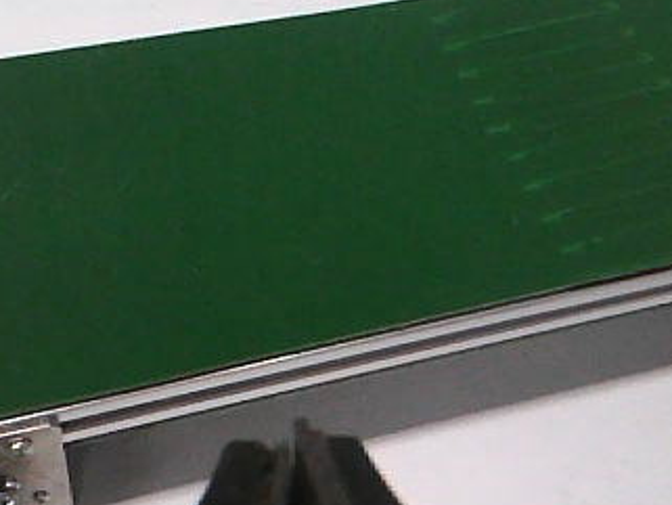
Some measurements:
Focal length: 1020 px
The surface at (645, 457) — depth, in centimeters? -> 38.1 cm.
What's the depth to the surface at (45, 114), in centimeters? -> 36.3 cm.
Tell me how far it is between the surface at (601, 51) and the surface at (493, 397). In centimeters, please. -> 14.2 cm.
What's the depth of the surface at (394, 143) in this frame, in centimeters? -> 37.0 cm.
What distance is the surface at (356, 89) from the camera at, in centimeters? -> 38.5 cm.
Report the depth value at the surface at (493, 397). In centimeters, please. -> 38.5 cm.
Depth reading at the surface at (639, 491), in centimeters? -> 37.2 cm.
